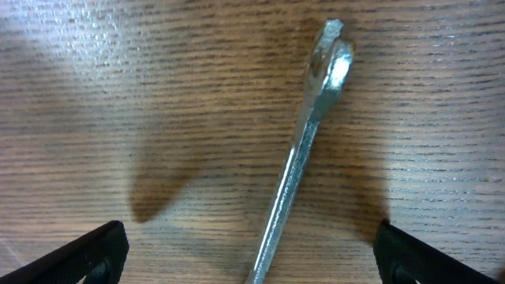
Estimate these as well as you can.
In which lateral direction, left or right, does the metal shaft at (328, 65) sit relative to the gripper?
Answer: right
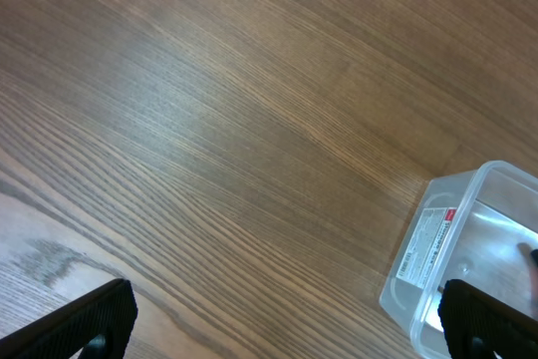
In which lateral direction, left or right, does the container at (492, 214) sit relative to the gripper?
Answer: right
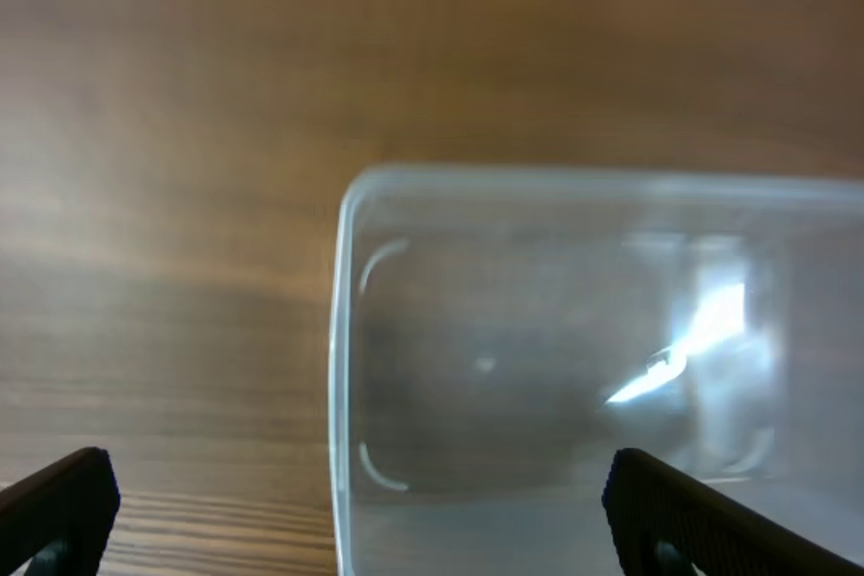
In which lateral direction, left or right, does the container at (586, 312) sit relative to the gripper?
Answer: right
